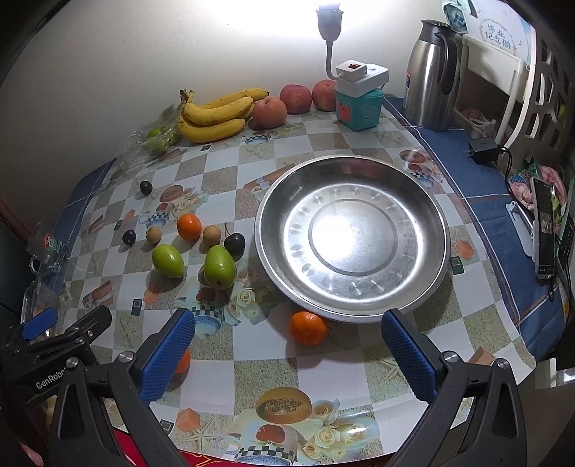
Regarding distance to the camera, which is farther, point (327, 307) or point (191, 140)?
point (191, 140)

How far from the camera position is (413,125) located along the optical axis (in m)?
0.383

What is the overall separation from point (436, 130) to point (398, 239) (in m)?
0.350

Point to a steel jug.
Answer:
[433,72]

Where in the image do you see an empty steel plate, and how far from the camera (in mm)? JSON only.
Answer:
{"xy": [424, 287], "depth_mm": 193}

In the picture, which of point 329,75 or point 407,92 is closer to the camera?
point 329,75

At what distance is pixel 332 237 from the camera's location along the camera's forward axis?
0.880ft

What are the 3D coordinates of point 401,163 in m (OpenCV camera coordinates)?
(0.196, -0.142, 0.319)

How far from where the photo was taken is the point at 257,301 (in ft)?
0.782

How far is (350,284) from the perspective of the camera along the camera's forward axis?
0.770 ft

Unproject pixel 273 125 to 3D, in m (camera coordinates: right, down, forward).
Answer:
(-0.026, -0.252, 0.405)

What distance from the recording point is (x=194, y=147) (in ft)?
1.409

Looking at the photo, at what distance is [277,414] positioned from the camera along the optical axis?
16.6 cm

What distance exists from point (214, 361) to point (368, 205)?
275 mm

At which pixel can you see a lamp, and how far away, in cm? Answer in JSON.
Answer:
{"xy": [357, 100], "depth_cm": 31.8}

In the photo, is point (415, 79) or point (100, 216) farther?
point (100, 216)

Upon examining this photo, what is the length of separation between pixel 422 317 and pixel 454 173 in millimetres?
280

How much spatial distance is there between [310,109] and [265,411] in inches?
22.31

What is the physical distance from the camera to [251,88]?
0.402m

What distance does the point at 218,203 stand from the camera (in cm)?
32.5

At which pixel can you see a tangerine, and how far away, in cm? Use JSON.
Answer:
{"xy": [309, 327], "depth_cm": 18.7}
